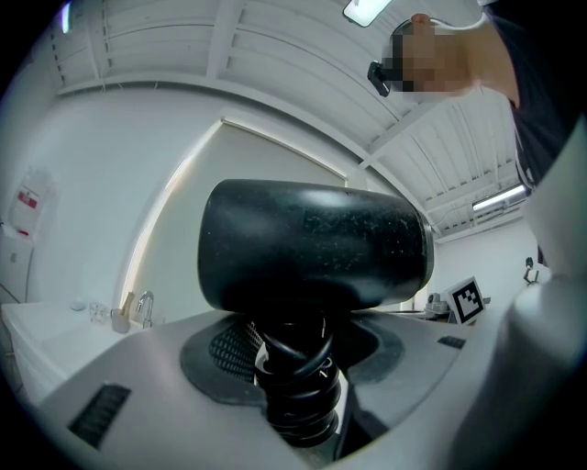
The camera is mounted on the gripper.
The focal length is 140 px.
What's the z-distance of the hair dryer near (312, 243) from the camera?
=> 0.068 m
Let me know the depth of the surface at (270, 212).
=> 0.069 m
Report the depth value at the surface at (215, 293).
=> 0.072 m
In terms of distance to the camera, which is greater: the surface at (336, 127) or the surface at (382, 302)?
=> the surface at (336, 127)
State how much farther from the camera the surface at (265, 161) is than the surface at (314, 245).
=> 1.193 m
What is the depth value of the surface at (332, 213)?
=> 0.071 m
